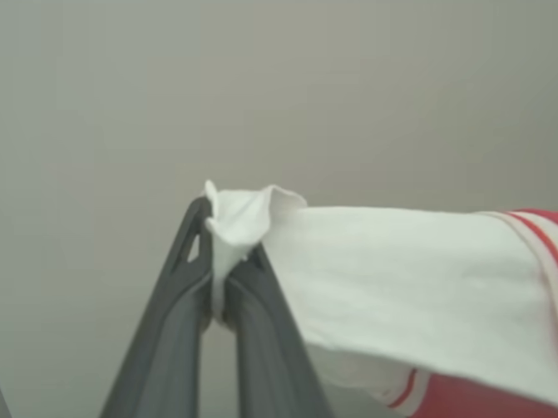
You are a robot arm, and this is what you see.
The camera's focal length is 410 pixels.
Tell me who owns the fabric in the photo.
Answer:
The photo doesn't show who owns the fabric, so I can't tell.
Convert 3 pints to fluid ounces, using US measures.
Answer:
Three US pints are 48 US fluid ounces.
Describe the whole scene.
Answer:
Dark gripper fingers reach up from the bottom of the view and pinch a piece of white fabric. The fabric stretches to the right, where there are red areas and red stripes. Behind it is a plain, greyish surface with nothing else on it.
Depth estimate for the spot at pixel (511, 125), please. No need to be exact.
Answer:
~574 millimeters.
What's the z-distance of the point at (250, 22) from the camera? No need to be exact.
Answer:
~418 millimeters.
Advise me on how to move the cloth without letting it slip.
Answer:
Keep a firm pinch on the gathered part of the cloth and move it slowly so that it doesn't snag or slide out.
